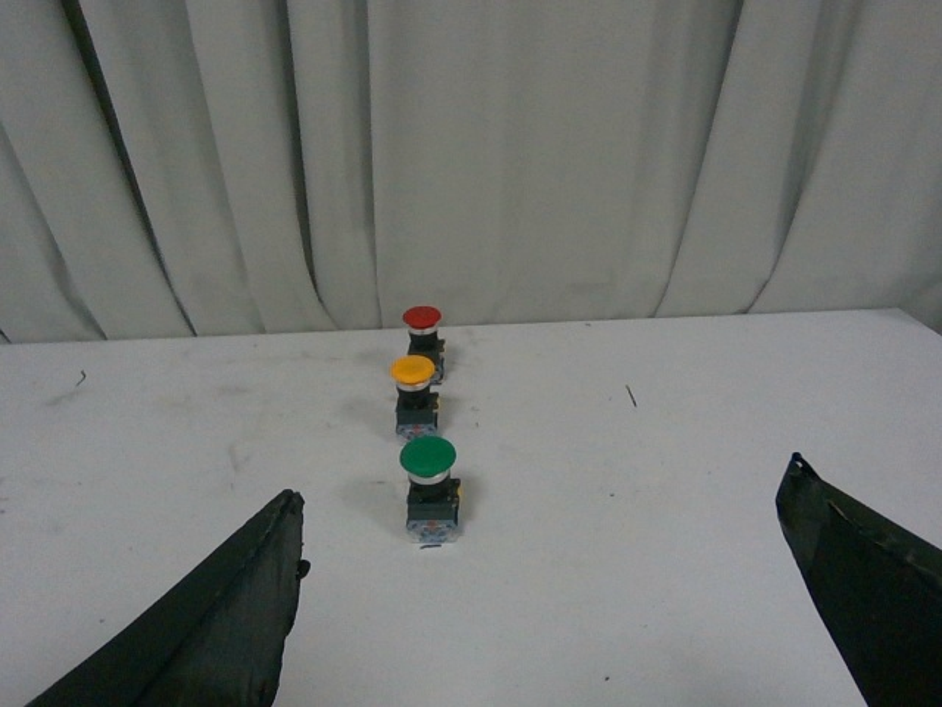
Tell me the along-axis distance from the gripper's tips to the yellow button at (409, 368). approximately 13.6in
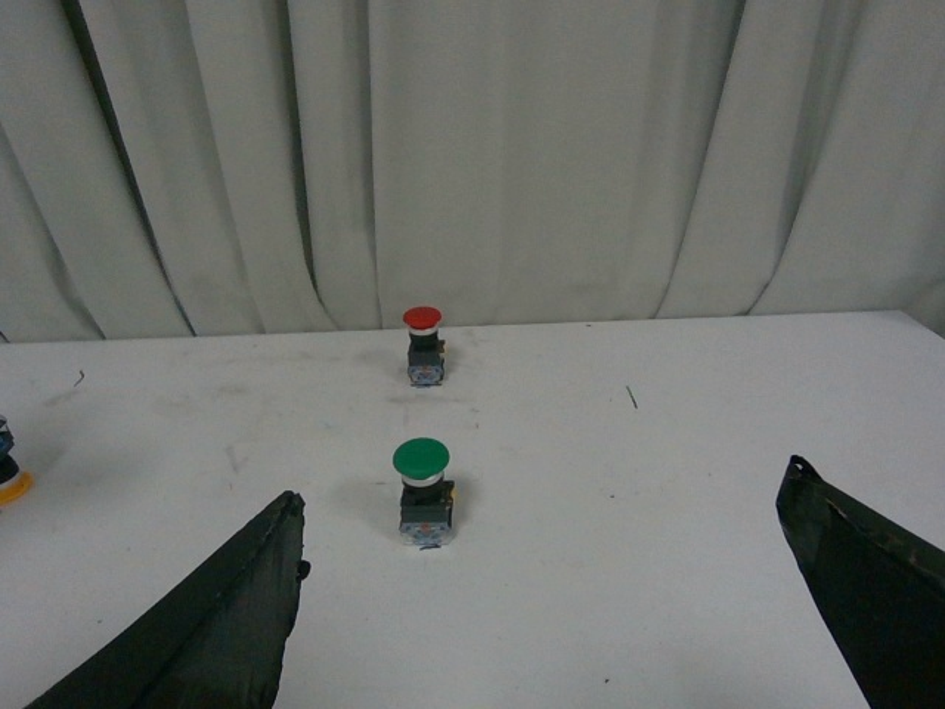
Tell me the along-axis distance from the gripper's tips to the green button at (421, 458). approximately 9.1in
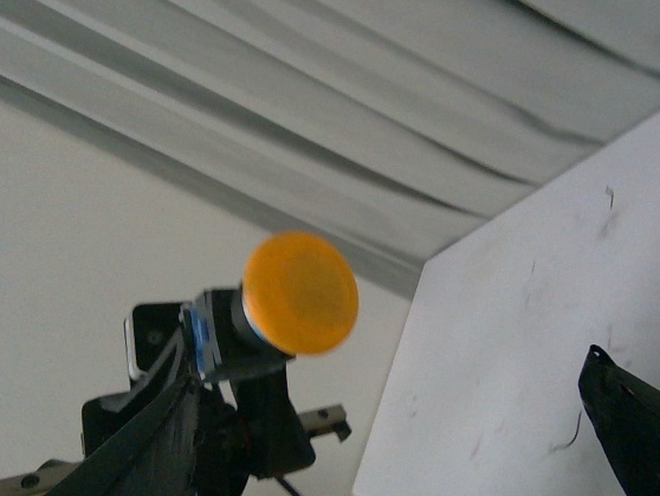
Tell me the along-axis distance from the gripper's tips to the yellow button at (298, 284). approximately 1.8in
